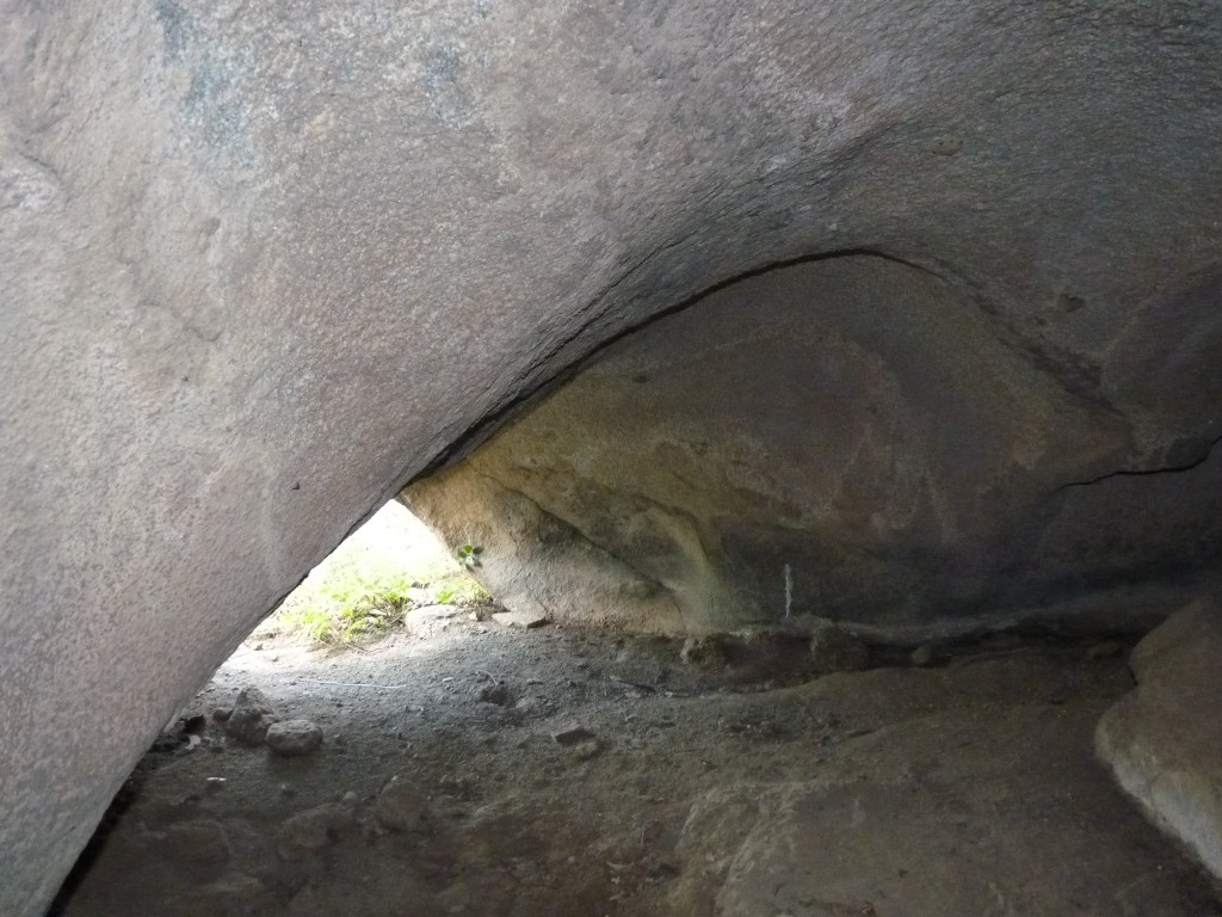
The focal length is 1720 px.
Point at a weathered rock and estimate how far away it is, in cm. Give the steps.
Pixel: (313, 830)
Edges: (276, 851), (351, 810)
Apparent size = sqrt((351 - 276)^2 + (851 - 810)^2) = 85 px
Physical size ≈ 18.0 cm
Depth = focal length * physical size / apparent size = 1720 * 18.0 / 85 = 364.2 cm
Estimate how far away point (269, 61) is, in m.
2.63
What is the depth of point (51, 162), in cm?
254.3
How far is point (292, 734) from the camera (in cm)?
393.0
